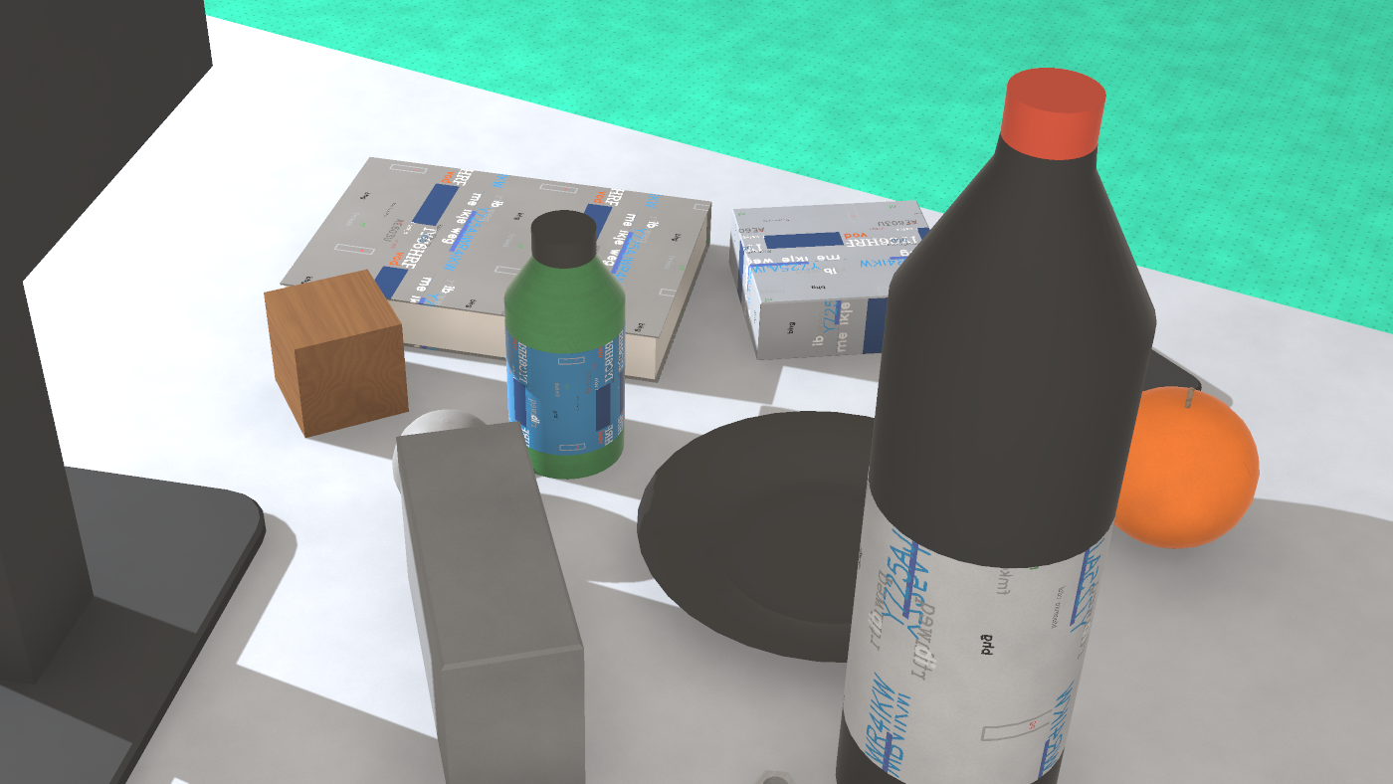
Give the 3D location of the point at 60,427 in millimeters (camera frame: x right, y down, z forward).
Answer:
(-316, 18, 911)

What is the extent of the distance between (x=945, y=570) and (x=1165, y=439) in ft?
0.783

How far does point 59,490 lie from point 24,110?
0.155 m

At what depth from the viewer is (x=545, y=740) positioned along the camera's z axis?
70.6cm

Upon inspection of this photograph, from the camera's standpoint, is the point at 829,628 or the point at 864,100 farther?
the point at 864,100

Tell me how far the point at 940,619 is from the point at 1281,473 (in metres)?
0.345

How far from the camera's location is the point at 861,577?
2.198 feet

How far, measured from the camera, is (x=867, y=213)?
3.372ft

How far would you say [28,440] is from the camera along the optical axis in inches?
28.51

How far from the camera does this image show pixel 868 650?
67.5 cm

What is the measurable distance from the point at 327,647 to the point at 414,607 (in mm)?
41

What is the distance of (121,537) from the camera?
832mm

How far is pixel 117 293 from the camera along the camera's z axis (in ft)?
3.306

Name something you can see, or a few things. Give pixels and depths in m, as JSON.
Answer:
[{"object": "block", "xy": [492, 609], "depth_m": 0.695}, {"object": "bottle", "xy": [566, 350], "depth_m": 0.845}]

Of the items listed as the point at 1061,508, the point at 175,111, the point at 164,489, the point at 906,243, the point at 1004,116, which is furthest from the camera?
the point at 175,111

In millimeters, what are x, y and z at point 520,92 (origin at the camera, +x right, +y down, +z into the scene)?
(-310, -530, 3236)

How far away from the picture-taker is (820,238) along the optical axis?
1.005 metres

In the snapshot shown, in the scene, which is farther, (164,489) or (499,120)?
(499,120)
